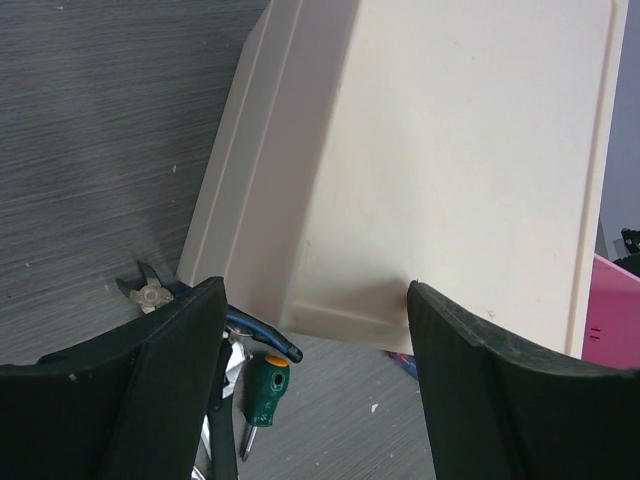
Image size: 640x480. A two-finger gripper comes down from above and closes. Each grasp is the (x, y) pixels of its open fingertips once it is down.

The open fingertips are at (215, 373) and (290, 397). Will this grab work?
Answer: No

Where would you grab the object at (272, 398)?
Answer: [[231, 389], [293, 389]]

